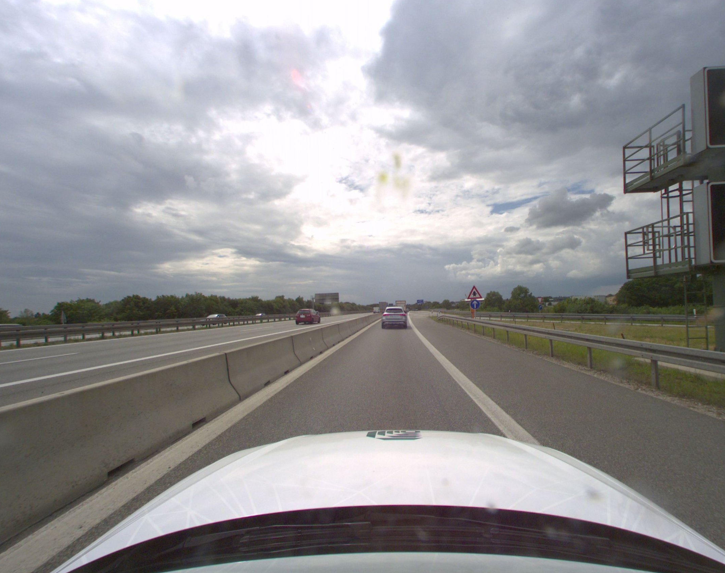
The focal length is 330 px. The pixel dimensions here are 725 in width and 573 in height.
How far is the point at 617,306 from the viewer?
123 feet

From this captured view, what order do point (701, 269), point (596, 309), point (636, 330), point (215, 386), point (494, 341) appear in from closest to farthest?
1. point (215, 386)
2. point (701, 269)
3. point (494, 341)
4. point (636, 330)
5. point (596, 309)

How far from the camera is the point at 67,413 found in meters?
3.05

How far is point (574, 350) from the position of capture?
10187mm

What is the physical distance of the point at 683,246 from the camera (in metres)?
6.52

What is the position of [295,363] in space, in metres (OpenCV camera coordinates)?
(-1.72, 1.99, 8.65)

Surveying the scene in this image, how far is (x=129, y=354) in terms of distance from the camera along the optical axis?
39.8 ft

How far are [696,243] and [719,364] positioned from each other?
3292 millimetres

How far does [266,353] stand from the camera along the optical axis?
289 inches

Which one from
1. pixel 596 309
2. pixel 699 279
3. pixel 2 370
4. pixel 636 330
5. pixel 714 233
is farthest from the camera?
pixel 596 309

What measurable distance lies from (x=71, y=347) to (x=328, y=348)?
11.8 metres

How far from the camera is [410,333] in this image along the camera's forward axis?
63.1ft

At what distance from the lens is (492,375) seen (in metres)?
6.84

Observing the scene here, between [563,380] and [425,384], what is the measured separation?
2788 millimetres

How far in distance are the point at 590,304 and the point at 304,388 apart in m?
43.8

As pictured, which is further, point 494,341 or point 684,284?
point 494,341

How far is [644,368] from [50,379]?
14.0 m

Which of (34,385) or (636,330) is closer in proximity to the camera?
(34,385)

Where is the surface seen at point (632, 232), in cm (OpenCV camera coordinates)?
(718, -140, 822)

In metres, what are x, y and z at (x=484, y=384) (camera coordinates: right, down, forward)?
(2.38, 1.88, 6.13)

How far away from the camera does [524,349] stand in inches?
441

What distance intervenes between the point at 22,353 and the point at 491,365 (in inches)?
681

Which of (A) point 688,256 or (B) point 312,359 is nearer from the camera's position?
(A) point 688,256
